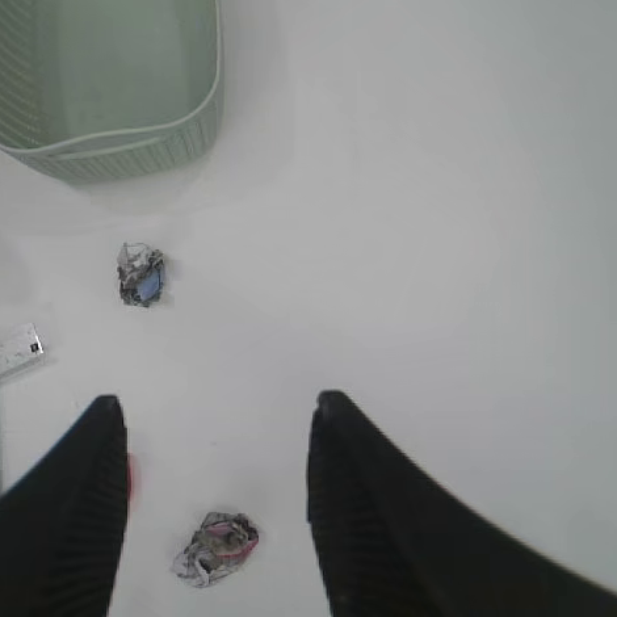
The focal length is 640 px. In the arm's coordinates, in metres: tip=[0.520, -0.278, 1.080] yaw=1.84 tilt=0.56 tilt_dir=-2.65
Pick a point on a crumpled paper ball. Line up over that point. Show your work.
Crumpled paper ball: pixel (217, 550)
Going straight down, the gripper lands at: (268, 369)
Gap right in the picture ~ -0.030 m
Gap up in the picture ~ -0.103 m
Picture right, in the arm's axes = (cos(yaw), sin(yaw)) = (cos(1.84), sin(1.84)) = (-0.266, 0.964)
Picture up, in the arm's axes = (-sin(yaw), cos(yaw)) = (-0.964, -0.266)
Move = gap right * picture right + gap up * picture up = -0.030 * (-0.266, 0.964) + (-0.103) * (-0.964, -0.266) = (0.107, -0.002) m
New position = tip + move = (0.520, -0.278) + (0.107, -0.002) = (0.627, -0.280) m
Distance to move = sqrt(0.107**2 + (-0.002)**2) = 0.107 m
Already lined up (within 0.02 m)? 0.107 >= 0.02, so no
